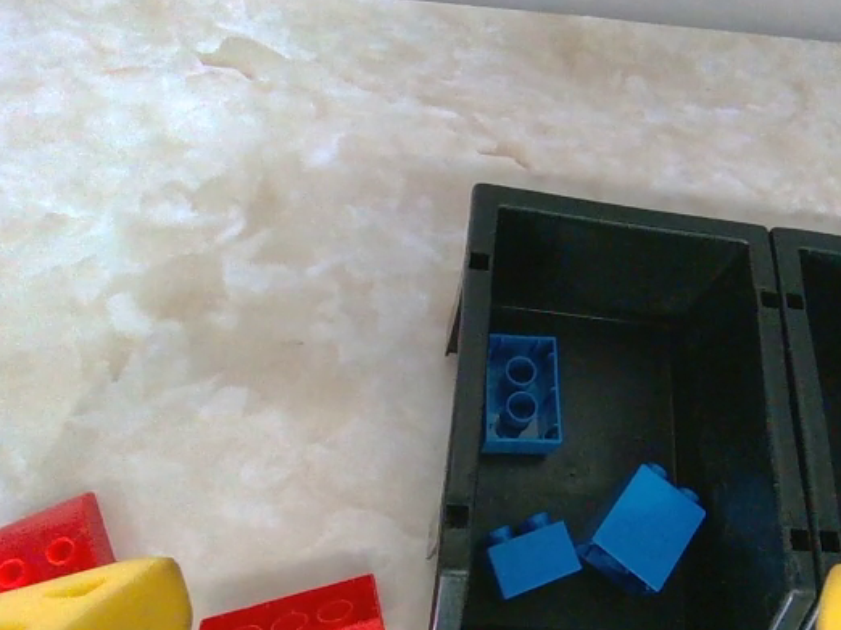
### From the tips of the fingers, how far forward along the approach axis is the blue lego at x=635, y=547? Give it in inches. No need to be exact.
5in

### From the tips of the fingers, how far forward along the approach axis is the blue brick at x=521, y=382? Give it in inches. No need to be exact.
7in

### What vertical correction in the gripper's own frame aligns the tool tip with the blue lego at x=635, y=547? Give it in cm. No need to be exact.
down: 10cm

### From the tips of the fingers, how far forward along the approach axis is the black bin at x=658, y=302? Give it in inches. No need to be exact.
8in

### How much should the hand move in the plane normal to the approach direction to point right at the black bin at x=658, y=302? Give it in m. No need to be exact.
right: 0.07m and down: 0.03m

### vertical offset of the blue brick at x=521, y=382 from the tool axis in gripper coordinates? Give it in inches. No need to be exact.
down: 2in

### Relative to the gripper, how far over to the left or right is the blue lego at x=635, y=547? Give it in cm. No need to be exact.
right: 5cm

